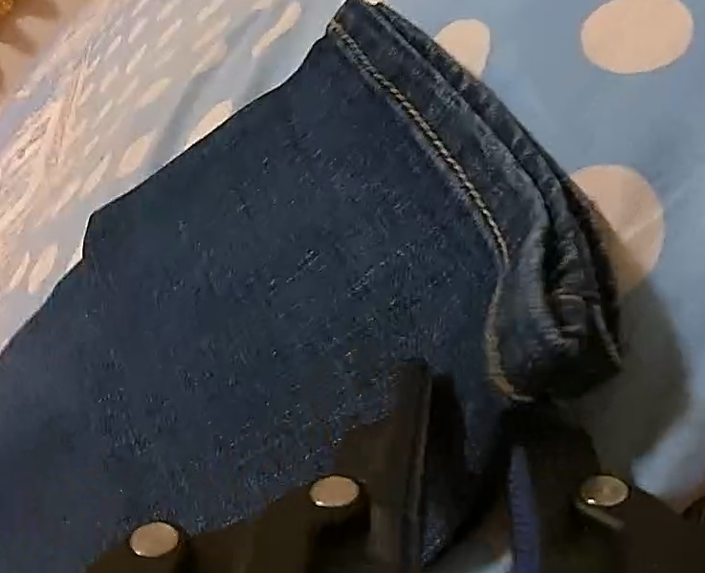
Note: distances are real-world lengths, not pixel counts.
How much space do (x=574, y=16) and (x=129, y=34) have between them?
20.31 inches

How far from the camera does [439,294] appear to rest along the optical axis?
4.69 inches

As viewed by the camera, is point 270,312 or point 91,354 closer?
point 270,312

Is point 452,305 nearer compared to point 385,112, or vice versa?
point 452,305

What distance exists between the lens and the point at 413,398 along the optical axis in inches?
3.99

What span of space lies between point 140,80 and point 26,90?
76.9cm

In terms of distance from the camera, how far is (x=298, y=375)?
13.2 centimetres

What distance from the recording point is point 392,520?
0.079 m

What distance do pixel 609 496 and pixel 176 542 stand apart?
0.200ft

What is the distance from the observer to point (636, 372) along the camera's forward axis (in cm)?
9.2

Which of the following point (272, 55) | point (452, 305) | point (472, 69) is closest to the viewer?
point (452, 305)

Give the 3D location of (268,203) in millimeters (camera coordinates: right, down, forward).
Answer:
(-24, -23, 164)

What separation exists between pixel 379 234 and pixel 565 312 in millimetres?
53

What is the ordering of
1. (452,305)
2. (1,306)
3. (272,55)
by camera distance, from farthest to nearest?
(1,306), (272,55), (452,305)

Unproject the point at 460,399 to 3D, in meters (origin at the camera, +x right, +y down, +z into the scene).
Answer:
(0.019, 0.021, 0.105)

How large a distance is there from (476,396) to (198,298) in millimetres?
91

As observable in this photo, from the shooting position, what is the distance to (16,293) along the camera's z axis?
0.299 m

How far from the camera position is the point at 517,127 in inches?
4.72

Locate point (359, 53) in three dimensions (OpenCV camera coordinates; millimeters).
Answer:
(1, -69, 165)

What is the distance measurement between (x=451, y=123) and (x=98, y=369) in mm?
134

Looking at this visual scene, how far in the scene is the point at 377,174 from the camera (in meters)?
0.144

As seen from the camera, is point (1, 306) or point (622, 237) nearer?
point (622, 237)

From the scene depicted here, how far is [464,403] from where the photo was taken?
0.343 feet
